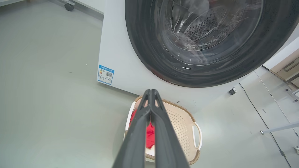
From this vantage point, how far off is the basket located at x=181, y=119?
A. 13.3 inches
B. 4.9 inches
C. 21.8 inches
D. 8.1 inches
C.
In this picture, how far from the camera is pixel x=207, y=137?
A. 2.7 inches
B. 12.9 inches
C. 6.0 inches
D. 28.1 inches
D.
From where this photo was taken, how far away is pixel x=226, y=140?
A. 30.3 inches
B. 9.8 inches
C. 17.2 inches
A.
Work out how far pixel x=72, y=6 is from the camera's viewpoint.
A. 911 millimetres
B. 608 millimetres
A.
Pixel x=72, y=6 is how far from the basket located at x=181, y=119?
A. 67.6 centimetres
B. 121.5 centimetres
B.
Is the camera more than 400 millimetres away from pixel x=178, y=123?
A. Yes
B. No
A.
